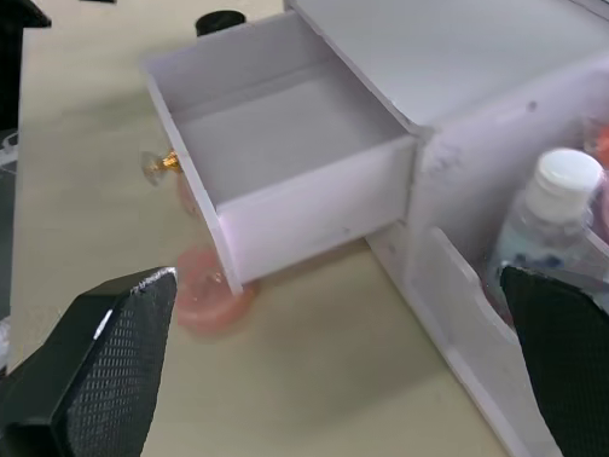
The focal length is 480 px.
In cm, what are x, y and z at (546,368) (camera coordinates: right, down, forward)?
(4.3, 2.5, 8.4)

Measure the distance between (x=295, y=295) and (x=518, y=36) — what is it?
196 mm

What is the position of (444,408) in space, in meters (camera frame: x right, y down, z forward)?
(0.074, 0.095, 0.249)

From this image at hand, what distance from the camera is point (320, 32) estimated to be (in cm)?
29.4

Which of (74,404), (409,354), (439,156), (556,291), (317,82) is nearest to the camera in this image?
(74,404)

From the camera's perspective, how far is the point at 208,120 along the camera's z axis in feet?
1.06

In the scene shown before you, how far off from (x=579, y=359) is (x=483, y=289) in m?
0.17

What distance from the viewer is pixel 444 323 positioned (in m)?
0.26

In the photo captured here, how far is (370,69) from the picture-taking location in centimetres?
25.6

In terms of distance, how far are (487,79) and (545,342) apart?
187 millimetres

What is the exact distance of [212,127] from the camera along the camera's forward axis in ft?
1.04

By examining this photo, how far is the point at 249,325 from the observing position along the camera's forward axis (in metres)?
0.29

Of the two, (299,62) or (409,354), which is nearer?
(409,354)

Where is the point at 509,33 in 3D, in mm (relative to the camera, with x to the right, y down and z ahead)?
(113, -108, 266)

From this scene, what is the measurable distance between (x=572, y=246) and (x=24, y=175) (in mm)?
414

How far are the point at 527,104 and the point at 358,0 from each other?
14.4cm

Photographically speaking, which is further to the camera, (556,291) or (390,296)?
(390,296)

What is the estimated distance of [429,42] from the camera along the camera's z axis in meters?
0.27

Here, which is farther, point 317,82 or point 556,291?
point 317,82

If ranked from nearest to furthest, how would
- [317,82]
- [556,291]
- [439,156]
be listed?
[556,291]
[439,156]
[317,82]

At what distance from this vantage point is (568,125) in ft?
0.81

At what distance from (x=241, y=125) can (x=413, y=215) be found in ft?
0.45

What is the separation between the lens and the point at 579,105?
0.792ft
